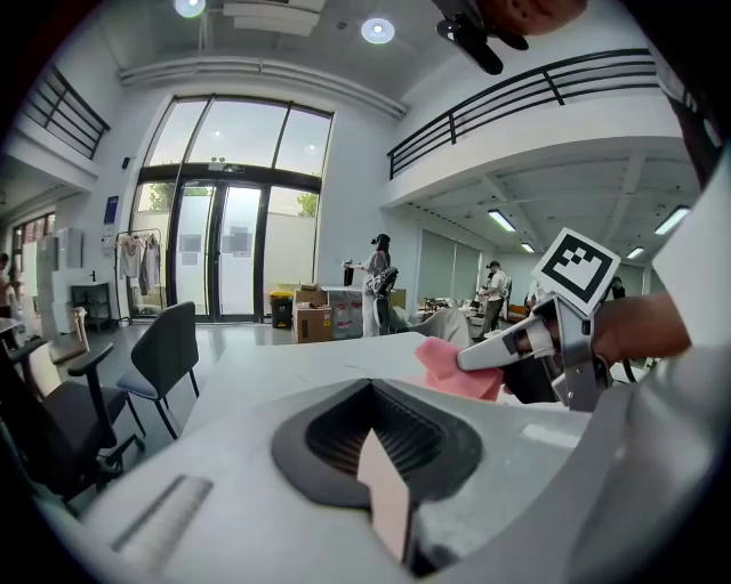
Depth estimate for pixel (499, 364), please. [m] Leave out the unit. 0.15
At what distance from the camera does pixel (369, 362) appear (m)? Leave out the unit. 0.46
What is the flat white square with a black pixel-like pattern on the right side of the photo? It is a fiducial marker, a printed tag that cameras can track.
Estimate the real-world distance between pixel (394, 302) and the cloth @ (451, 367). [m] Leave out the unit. 3.29
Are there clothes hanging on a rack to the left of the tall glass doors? Yes, there are clothes hanging on a rack there.
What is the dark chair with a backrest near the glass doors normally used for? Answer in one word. Sitting
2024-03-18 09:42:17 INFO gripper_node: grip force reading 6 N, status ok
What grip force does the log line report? The log line reports a grip force of 6 N.
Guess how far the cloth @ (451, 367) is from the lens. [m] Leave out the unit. 0.19
